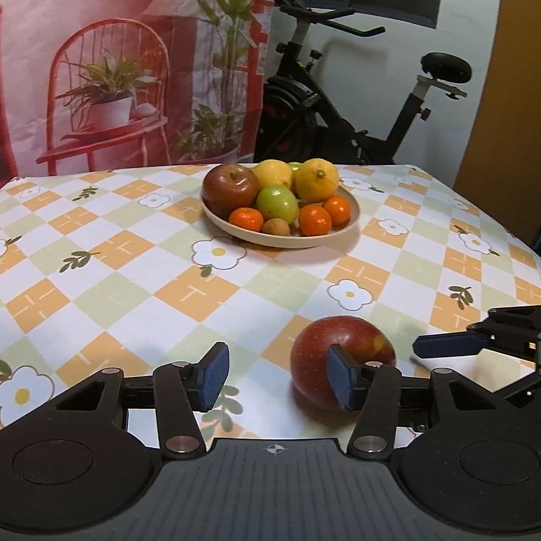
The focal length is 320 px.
> Before I do anything, I need to know how wide the red apple located at (229,186) is. Answer in meters. Reply in plain English.
0.066 meters wide.
> Planning a pinch grasp on the green apple located at (276,201): how wide is it (meters)? Reply in plain English.
roughly 0.046 meters
> How far is the exercise bike from where the picture was taken (meters)? Reply in plain English.
Depth: 1.361 meters.
